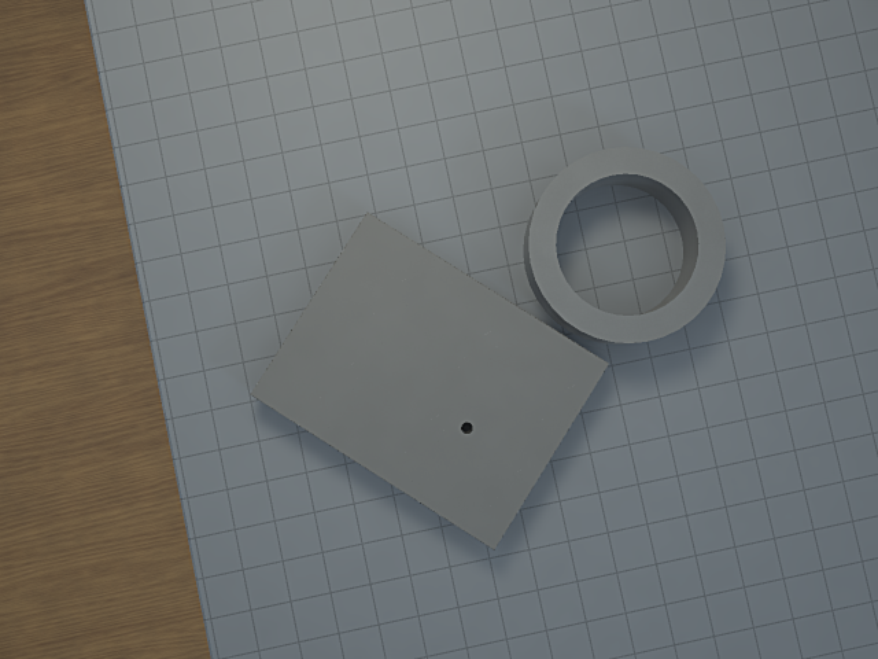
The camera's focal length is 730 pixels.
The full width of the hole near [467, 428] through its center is 0.6 cm.
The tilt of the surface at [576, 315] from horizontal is 0 deg.
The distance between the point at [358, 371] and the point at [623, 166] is 17.9 cm.
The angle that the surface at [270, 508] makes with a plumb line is 90 deg.
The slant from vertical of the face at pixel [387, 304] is 90 deg.
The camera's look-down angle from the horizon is 87 deg.
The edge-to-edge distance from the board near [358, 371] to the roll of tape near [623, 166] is 0.5 cm.
